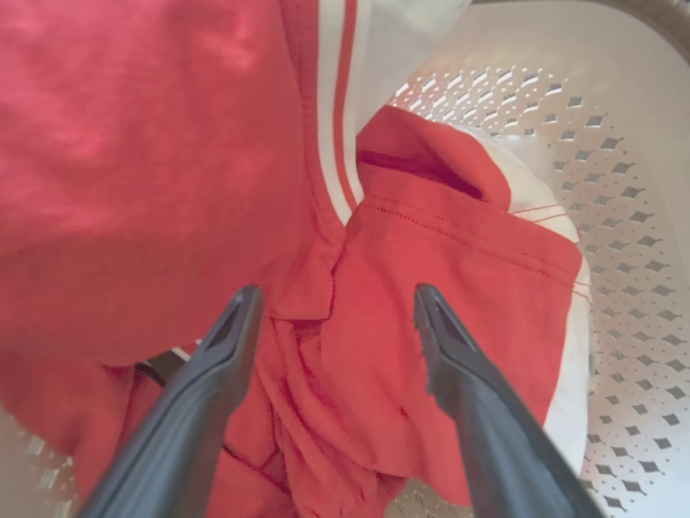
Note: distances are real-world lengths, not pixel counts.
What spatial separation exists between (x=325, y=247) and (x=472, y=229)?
2.41 inches

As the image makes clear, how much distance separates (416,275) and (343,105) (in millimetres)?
74

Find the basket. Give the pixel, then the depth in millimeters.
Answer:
(639, 122), 155 millimeters

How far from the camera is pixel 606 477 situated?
7.38 inches

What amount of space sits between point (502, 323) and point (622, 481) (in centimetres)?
11.2

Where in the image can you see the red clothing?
[88, 177]

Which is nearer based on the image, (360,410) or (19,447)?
(19,447)

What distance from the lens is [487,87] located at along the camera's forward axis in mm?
164

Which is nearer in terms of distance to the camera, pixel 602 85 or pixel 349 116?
pixel 349 116

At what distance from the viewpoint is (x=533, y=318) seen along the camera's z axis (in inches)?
6.20

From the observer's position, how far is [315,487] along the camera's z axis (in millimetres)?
173

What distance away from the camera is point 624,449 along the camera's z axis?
0.628 ft

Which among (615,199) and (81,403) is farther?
(615,199)

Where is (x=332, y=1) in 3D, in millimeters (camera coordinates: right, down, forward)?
(-3, -67, 97)

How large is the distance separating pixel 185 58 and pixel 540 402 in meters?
0.17

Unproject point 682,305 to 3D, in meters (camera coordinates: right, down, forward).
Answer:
(0.155, 0.021, 0.169)

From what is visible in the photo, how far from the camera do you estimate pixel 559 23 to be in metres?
0.13

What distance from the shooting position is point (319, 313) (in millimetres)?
160

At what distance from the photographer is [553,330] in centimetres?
16.0
